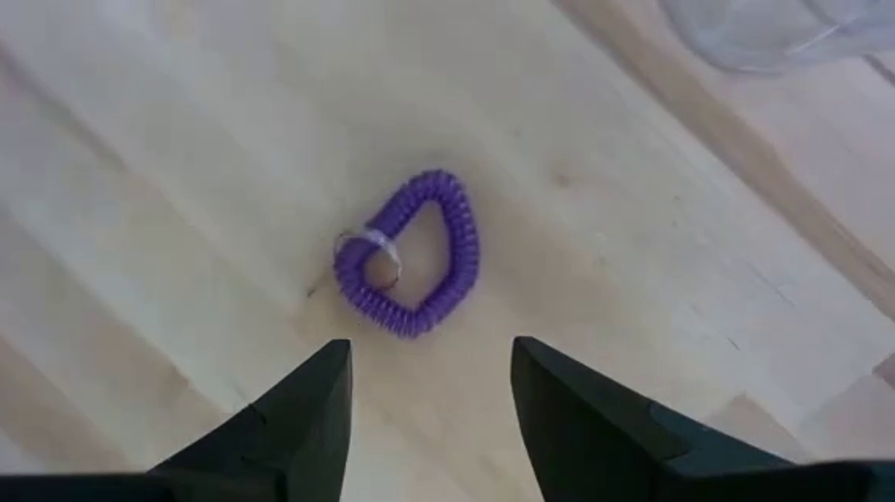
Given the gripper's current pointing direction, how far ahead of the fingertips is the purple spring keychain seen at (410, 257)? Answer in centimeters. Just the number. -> 6.6
